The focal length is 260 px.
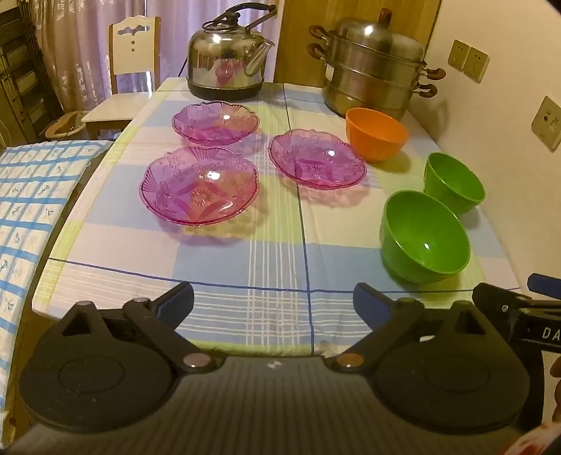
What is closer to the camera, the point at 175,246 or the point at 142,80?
the point at 175,246

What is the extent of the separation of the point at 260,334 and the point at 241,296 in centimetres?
5.3

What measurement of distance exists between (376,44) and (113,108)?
1.462 m

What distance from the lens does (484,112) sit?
0.452m

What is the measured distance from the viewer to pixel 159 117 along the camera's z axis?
1.821 ft

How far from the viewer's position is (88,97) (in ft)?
4.811

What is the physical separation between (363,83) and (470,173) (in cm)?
33.1

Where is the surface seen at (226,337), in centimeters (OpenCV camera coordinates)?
(-5.2, 13.0, 26.8)

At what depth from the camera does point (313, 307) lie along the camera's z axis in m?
0.305

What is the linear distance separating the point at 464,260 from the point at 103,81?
208.9 centimetres

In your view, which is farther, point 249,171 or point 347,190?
point 347,190

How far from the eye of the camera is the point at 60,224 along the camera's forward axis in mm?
652

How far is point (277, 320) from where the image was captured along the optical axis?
0.949 ft

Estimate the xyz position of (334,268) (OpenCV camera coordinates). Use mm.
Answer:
(83, 65, 346)

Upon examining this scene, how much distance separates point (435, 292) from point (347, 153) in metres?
0.306

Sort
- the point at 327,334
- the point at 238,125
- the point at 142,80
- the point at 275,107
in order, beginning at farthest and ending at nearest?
the point at 142,80
the point at 275,107
the point at 238,125
the point at 327,334

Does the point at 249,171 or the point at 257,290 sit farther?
the point at 249,171

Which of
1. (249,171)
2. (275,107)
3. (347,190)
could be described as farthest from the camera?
(275,107)

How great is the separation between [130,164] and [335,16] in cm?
70.8

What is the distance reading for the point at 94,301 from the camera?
0.261 m

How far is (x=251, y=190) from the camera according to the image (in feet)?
1.227

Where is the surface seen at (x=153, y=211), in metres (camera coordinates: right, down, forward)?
(-0.157, -0.012, 0.315)

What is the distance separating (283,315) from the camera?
11.58 inches
